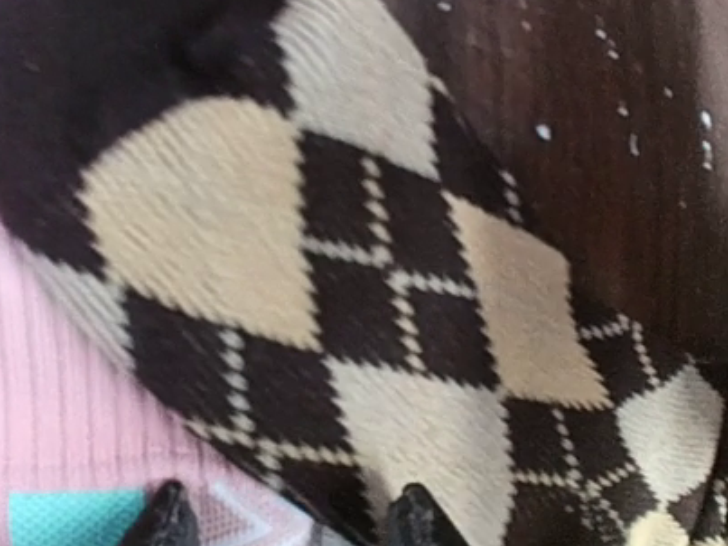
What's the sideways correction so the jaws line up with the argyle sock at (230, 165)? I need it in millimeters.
left: 11 millimeters
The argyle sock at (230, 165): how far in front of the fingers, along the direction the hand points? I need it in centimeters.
3 centimeters
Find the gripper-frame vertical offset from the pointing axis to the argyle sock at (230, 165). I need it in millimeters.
up: 50 millimeters
